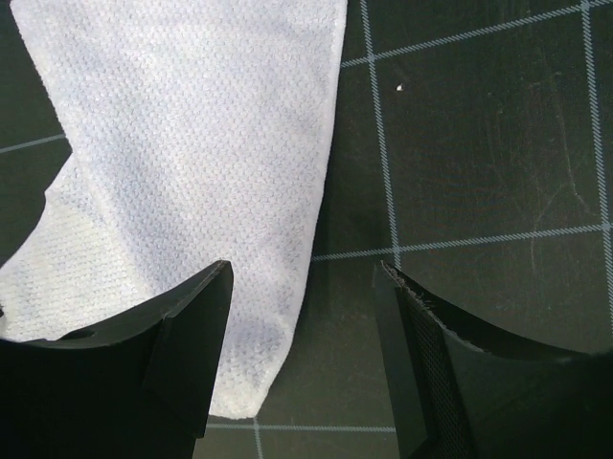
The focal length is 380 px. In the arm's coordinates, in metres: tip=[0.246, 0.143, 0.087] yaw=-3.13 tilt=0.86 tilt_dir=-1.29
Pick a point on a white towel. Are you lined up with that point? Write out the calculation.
White towel: pixel (194, 104)
Where the gripper would land, going straight down: (340, 252)
Offset right in the picture ≈ -0.095 m
Offset up in the picture ≈ 0.092 m
Picture right, in the arm's axes = (cos(yaw), sin(yaw)) = (cos(-3.13), sin(-3.13)) = (-1.000, -0.012)
Picture up, in the arm's axes = (-sin(yaw), cos(yaw)) = (0.012, -1.000)
Move = offset right * picture right + offset up * picture up = -0.095 * (-1.000, -0.012) + 0.092 * (0.012, -1.000) = (0.096, -0.091) m
Goal = tip + move = (0.246, 0.143) + (0.096, -0.091) = (0.342, 0.052) m
Length of the move = sqrt(0.096^2 + (-0.091)^2) = 0.132 m
Lined up (within 0.02 m)? 0.132 >= 0.02, so no
